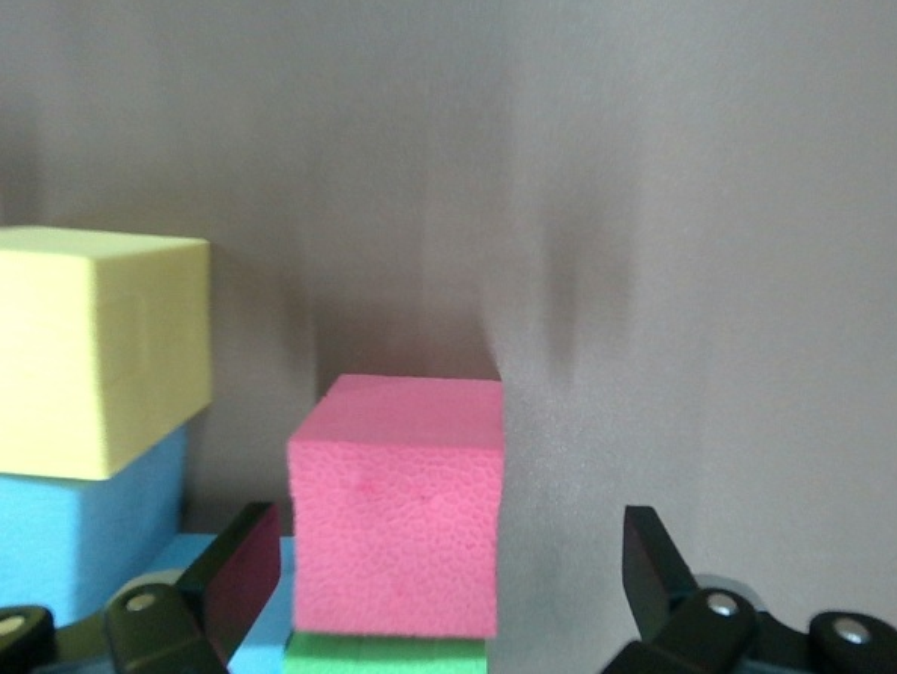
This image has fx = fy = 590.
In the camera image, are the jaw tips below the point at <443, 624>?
no
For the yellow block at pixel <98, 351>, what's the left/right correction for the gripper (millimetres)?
left by 90
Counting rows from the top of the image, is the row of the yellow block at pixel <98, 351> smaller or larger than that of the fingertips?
smaller
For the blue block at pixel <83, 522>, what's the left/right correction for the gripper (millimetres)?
left by 100
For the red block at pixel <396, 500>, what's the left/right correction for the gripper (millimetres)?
left by 12
